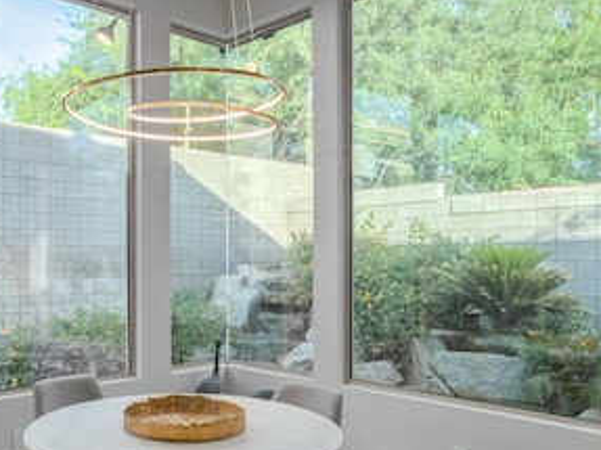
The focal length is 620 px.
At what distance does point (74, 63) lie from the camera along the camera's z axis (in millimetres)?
3594

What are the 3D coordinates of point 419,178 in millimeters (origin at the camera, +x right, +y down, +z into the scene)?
(603, -241, 3589)

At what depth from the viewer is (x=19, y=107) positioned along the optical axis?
10.8ft

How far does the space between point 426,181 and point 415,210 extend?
164 mm

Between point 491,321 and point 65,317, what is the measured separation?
2284mm

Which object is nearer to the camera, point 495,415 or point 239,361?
point 495,415

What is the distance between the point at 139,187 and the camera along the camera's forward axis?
3803 millimetres

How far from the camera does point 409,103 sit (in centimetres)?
365

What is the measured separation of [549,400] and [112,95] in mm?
2883

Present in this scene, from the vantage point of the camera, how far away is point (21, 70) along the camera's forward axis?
131 inches

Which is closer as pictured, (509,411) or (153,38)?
(509,411)

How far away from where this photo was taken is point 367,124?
12.5 feet

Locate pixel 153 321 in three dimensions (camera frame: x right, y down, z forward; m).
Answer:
(-0.93, 0.61, 3.81)

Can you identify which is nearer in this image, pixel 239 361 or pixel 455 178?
pixel 455 178

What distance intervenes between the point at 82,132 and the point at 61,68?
395 mm

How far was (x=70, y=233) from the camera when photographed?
351cm

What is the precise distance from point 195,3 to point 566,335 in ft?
9.77

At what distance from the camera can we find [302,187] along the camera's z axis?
4.08 m

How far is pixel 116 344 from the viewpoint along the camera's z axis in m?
3.70

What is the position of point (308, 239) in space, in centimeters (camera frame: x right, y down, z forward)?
(2, 10, 403)

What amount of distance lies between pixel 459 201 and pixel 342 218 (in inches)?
26.5
